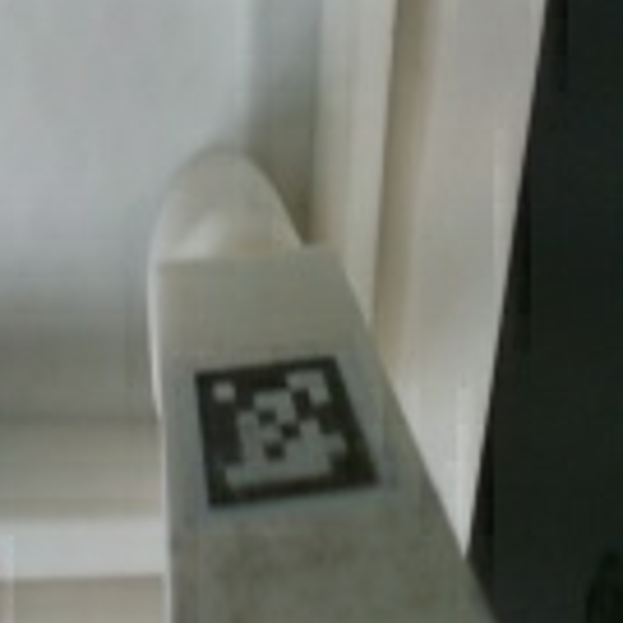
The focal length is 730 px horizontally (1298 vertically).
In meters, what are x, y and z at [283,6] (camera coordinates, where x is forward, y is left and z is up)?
(0.155, 0.006, 0.037)

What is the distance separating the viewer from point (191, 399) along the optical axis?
0.322 feet

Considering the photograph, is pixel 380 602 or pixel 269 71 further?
pixel 269 71

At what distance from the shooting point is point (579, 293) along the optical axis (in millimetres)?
188

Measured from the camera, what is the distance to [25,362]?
0.152 m

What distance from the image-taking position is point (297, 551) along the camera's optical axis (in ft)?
0.273

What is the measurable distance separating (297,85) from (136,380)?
2.02 inches

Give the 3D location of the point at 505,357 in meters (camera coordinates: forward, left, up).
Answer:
(0.187, -0.048, -0.006)

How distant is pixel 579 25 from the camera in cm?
17.6

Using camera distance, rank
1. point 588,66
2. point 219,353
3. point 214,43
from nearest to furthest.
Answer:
point 219,353, point 214,43, point 588,66

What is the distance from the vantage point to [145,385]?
0.161 metres

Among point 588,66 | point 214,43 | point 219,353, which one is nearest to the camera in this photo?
point 219,353

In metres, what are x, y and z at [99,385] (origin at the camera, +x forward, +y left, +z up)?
(0.157, 0.047, -0.009)

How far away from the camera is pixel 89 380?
0.157 meters

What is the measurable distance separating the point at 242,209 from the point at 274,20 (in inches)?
1.24

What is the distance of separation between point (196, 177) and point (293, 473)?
0.069 metres

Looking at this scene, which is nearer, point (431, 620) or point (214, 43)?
point (431, 620)

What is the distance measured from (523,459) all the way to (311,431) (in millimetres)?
112

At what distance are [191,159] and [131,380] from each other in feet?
0.102

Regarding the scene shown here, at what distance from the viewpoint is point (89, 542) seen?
0.136m

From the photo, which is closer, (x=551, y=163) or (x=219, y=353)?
(x=219, y=353)

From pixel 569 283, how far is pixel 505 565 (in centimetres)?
4.4

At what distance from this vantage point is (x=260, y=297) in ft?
0.374
